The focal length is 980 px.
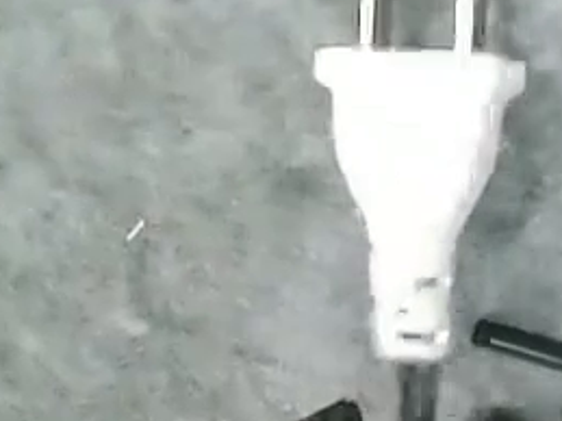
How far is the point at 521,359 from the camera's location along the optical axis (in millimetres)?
136

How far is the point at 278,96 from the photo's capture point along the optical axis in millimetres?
138

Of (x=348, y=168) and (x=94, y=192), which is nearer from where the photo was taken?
(x=348, y=168)

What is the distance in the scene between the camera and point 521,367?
0.139 meters

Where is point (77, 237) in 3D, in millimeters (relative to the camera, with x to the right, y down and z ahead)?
(-31, 4, 161)

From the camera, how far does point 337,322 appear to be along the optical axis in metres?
0.149

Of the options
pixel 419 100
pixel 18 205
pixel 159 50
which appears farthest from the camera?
pixel 18 205

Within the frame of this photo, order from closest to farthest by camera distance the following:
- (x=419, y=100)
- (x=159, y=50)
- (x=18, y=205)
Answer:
(x=419, y=100) → (x=159, y=50) → (x=18, y=205)

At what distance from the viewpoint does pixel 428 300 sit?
12.3cm

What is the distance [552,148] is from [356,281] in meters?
0.036

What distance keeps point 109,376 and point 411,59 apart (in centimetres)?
8.5

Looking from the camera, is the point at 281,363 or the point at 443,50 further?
the point at 281,363

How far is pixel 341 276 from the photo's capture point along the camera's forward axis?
0.477 ft

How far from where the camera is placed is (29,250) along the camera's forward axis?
166 mm

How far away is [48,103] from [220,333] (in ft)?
0.140

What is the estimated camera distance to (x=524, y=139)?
126 millimetres

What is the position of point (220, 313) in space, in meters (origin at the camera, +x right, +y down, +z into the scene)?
(-0.009, 0.016, 0.156)

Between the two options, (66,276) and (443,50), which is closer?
(443,50)

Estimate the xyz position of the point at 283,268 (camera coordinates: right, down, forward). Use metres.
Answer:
(0.000, 0.009, 0.149)

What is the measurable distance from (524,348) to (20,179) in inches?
3.22

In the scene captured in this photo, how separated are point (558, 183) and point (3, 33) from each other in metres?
0.083

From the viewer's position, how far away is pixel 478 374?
143mm

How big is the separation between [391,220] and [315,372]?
4.3 cm
